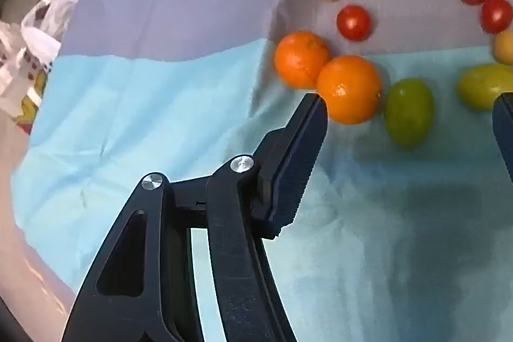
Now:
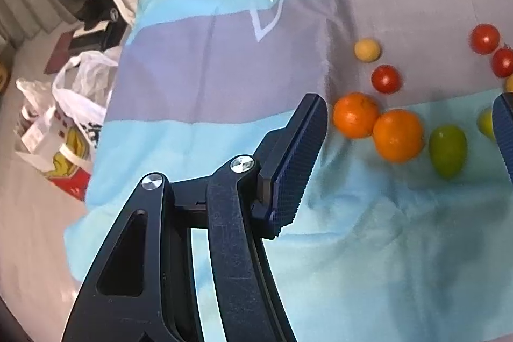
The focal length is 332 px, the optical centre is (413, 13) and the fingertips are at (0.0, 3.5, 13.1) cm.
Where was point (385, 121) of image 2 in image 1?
[333, 68]
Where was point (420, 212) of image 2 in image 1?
[360, 193]
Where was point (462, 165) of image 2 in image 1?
[425, 134]
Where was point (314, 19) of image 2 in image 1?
out of view
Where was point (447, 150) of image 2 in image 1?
[406, 113]
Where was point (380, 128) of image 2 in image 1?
[327, 77]
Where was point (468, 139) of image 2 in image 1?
[436, 100]
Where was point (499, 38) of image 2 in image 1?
out of view
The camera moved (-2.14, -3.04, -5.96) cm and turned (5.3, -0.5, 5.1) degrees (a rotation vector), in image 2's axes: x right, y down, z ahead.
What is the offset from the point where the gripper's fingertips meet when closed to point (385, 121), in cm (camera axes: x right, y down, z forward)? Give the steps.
Same point in image 1: (333, 68)
Lens distortion: small
With the camera's turn undone = (333, 68) rotated by (-5.3, 0.5, -5.1) degrees = (341, 107)
Disparity in x = 341 − 385 = -44 px
Pixels from centre = 341 − 413 = -72 px
Depth = (focal length × move right − pixels from centre × move ahead) / disparity = (332 × (-2.14) − (-72) × (-5.96)) / (-44) = (-710.48 − 429.12) / (-44) = -1139.6 / (-44) = 25.9 cm
Right of the camera ≈ -2.3 cm
Down from the camera ≈ 8.8 cm
Offset = (right, down, depth) − fingertips = (-2.3, 8.8, 25.9) − (0.0, 3.5, 13.1) = (-2.3, 5.3, 12.8) cm
Would the fingertips close on that exact spot? no
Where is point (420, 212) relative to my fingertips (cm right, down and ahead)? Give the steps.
Same point in image 1: (360, 193)
Lens distortion: too large to triangulate
Depth by eye ≈ 21.7 cm
Right of the camera ≈ 0.5 cm
Down from the camera ≈ 15.0 cm
Offset = (right, down, depth) − fingertips = (0.5, 15.0, 21.7) − (0.0, 3.5, 13.1) = (0.5, 11.5, 8.6) cm
Would the fingertips close on that exact spot? no
